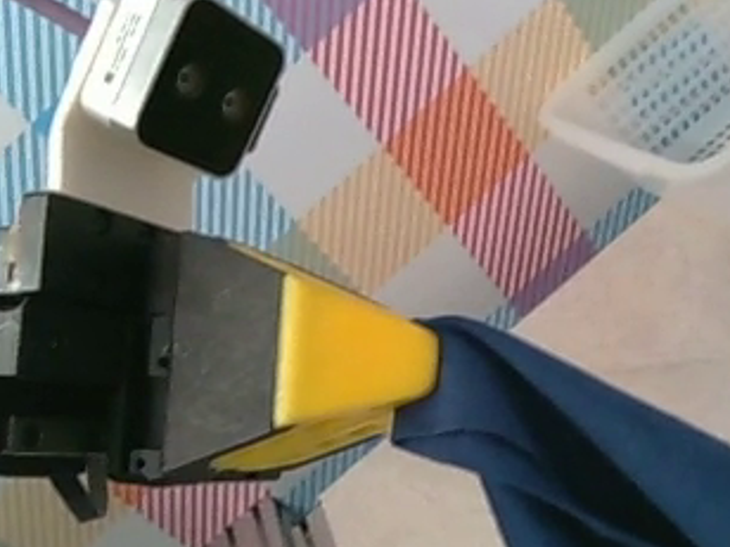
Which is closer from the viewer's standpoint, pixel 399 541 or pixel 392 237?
pixel 399 541

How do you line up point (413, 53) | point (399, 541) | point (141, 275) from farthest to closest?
point (413, 53) > point (399, 541) > point (141, 275)

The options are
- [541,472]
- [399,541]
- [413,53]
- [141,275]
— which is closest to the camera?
[541,472]

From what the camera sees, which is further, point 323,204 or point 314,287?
point 323,204

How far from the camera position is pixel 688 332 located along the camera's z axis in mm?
586

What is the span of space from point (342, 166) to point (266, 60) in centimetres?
44.8

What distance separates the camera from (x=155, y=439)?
0.763 ft

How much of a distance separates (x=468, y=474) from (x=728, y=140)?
0.332m

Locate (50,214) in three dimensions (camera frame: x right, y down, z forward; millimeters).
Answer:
(-71, -13, 219)

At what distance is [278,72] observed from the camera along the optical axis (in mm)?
274

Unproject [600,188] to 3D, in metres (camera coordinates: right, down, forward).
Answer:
(0.197, -0.070, 0.775)

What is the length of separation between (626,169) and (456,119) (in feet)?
0.607

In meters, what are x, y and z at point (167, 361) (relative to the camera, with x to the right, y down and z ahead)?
(-0.048, 0.022, 0.233)

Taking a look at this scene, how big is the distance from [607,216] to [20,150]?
45.6 centimetres

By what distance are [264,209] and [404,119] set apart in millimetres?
125

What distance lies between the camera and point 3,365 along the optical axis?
214mm

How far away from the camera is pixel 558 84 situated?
73.9cm

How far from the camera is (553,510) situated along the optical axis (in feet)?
0.688

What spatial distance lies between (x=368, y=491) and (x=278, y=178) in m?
0.243

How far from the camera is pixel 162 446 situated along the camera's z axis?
0.758 ft

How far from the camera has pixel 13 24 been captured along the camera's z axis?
2.076 feet

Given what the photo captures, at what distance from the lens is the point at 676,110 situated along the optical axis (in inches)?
29.43

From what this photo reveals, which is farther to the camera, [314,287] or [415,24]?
[415,24]
